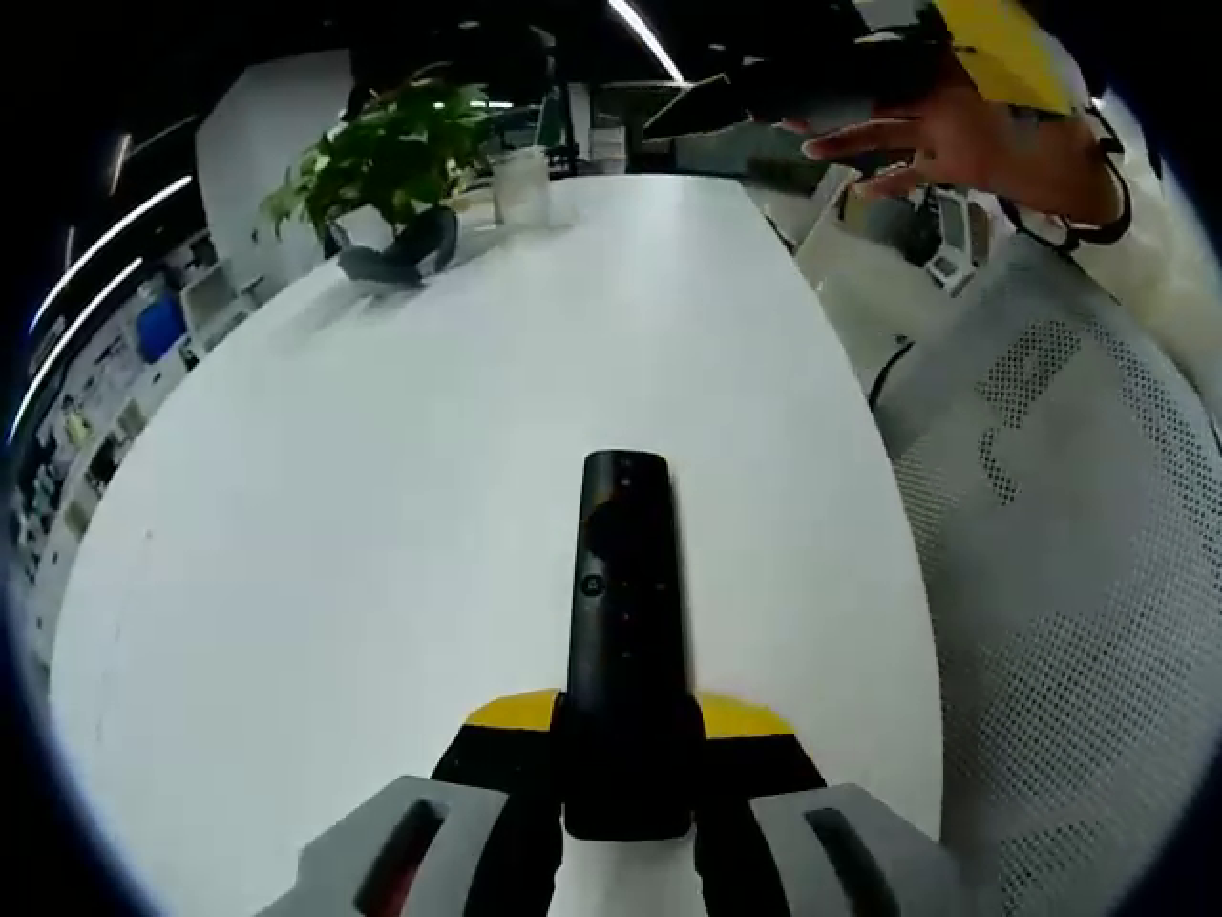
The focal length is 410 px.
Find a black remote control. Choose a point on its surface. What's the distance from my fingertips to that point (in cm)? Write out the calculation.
Where the fingertips would meet: at (623, 645), depth ≈ 12.4 cm
Black remote control: at (631, 715), depth ≈ 10.0 cm
Forward = object depth - fingertip depth = 10.0 - 12.4 = -2.4 cm
Right of the fingertips ≈ 0.2 cm
Down from the fingertips ≈ 1.2 cm
Straight-line distance = √(forward² + right² + down²) = √((-2.4)² + 0.2² + 1.2²) = 2.7 cm
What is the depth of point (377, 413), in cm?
23.4
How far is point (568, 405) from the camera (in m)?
0.226
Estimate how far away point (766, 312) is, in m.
0.309
